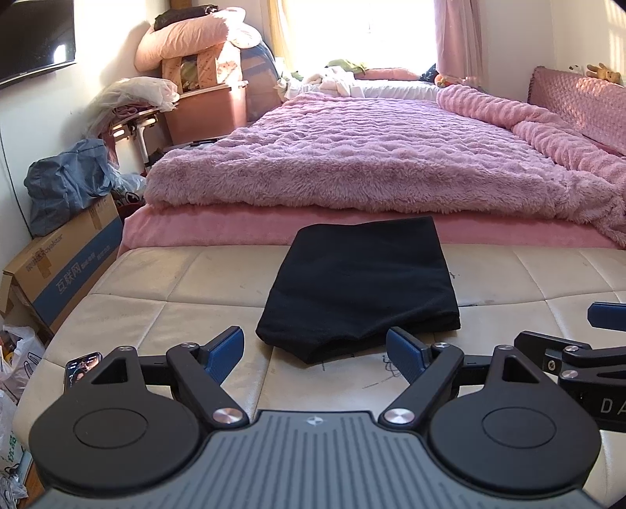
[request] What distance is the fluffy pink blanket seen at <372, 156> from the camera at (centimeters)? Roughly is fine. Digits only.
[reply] 54
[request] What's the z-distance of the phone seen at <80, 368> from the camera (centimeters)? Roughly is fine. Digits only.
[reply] 29
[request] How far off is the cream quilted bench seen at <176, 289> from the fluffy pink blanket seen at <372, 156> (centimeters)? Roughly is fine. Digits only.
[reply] 44
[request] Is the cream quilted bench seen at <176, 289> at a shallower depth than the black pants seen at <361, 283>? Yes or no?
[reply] No.
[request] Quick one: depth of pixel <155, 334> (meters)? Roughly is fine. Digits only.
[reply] 0.36
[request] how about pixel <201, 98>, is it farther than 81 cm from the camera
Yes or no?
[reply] Yes.
